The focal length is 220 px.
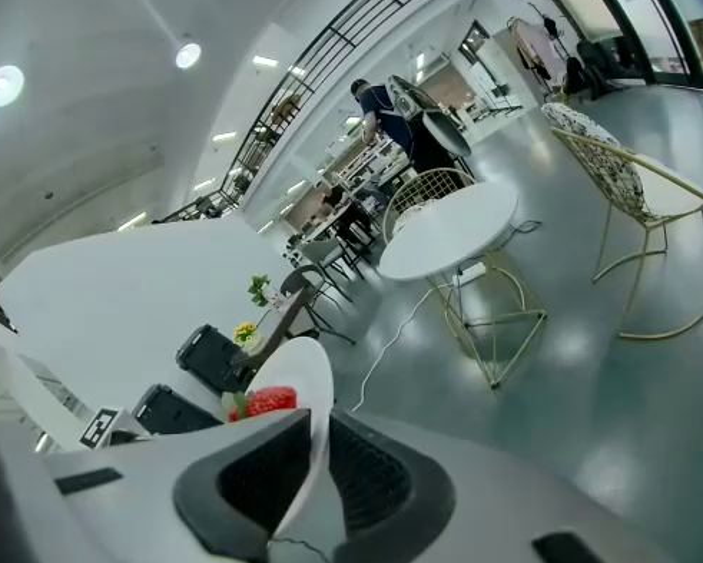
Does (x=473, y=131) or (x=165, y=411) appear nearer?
(x=165, y=411)

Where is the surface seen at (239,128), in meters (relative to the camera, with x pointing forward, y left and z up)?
(4.591, 2.713, 4.043)

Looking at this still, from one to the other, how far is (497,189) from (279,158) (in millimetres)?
5464

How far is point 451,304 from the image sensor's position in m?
1.335

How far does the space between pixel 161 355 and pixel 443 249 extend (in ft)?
9.197

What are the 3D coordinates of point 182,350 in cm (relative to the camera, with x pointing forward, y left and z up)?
(179.9, 177.9, -69.8)

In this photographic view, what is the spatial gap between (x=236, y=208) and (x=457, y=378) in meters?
6.698

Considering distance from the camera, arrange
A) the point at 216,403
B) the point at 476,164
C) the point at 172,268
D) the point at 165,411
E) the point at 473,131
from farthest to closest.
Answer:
1. the point at 473,131
2. the point at 476,164
3. the point at 172,268
4. the point at 216,403
5. the point at 165,411

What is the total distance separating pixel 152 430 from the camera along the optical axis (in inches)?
44.01

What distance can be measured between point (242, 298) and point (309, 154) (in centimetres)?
390.1

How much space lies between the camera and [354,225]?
3606mm

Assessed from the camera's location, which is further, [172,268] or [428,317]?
[172,268]

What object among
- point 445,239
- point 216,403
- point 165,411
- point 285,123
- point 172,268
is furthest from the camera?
point 285,123

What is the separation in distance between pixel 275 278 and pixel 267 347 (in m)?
2.761

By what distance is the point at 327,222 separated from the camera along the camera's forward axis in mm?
3112

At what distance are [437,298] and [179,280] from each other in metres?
3.110

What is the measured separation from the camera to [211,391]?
6.411 ft

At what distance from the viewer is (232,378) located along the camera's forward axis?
77.66 inches

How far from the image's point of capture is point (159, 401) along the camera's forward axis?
4.311ft

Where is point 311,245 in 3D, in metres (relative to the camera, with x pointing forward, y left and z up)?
(2.604, 0.482, 0.443)

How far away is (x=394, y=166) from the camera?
7.418 ft

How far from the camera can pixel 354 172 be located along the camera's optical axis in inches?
189.70

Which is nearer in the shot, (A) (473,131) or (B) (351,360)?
(B) (351,360)
